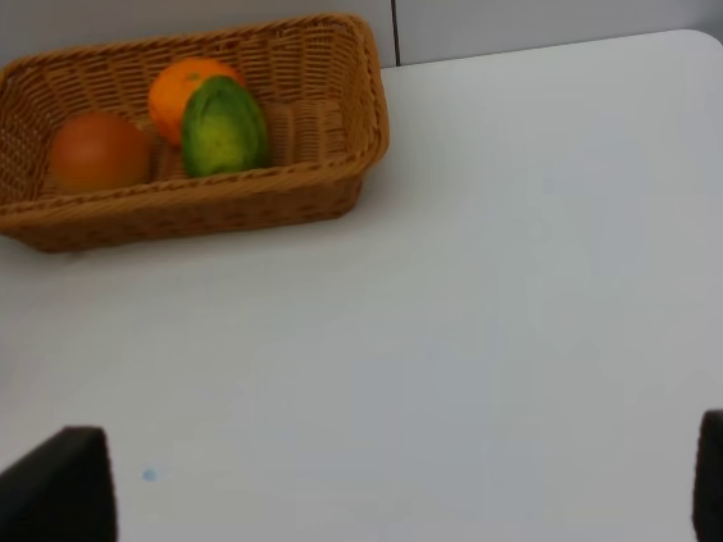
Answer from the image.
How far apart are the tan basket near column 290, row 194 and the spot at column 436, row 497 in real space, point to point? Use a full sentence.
The straight-line distance between the tan basket near column 290, row 194 and the spot at column 436, row 497 is 8.7 in.
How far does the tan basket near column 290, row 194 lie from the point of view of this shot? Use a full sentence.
The distance between the lens and the tan basket near column 290, row 194 is 20.4 in.
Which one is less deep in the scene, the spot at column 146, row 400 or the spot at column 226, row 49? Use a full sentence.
The nearer to the camera, of the spot at column 146, row 400 and the spot at column 226, row 49, is the spot at column 146, row 400.
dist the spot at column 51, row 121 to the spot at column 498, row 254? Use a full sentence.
Measured in 3D, the distance from the spot at column 51, row 121 to the spot at column 498, row 254 is 15.0 in.
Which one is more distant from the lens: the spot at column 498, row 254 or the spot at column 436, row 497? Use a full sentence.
Comparing the spot at column 498, row 254 with the spot at column 436, row 497, the object at greater depth is the spot at column 498, row 254.
